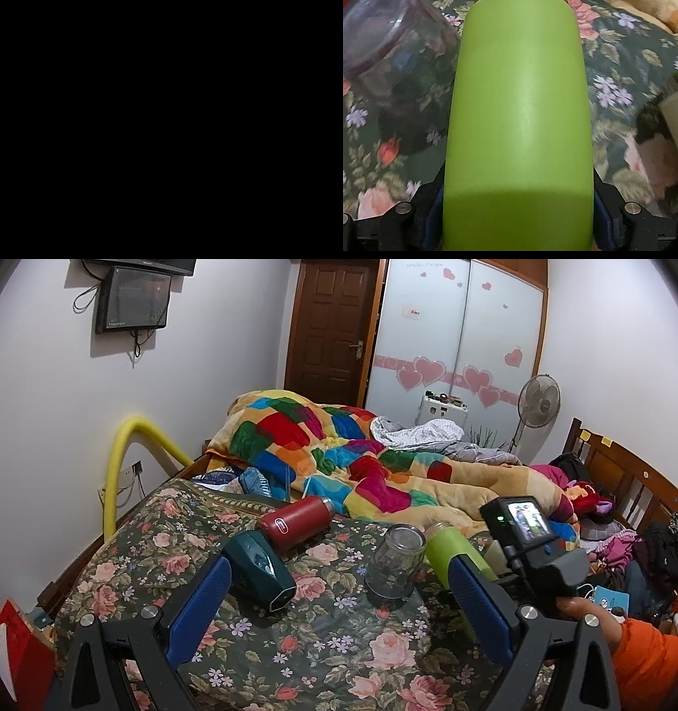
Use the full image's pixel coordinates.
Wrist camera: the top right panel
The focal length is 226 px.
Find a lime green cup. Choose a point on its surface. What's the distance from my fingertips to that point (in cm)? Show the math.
Where the fingertips would meet: pixel (516, 170), depth ~ 12.9 cm
Lime green cup: pixel (518, 144), depth ~ 7.4 cm
Ahead = object depth - fingertip depth = 7.4 - 12.9 = -5.5 cm
Right of the fingertips ~ 0.0 cm
Down from the fingertips ~ -2.4 cm
Distance = sqrt(ahead**2 + right**2 + down**2) = sqrt((-5.5)**2 + 0.0**2 + (-2.4)**2) = 6.0 cm
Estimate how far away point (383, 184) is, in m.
0.14
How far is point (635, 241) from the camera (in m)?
0.06
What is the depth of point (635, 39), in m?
0.15
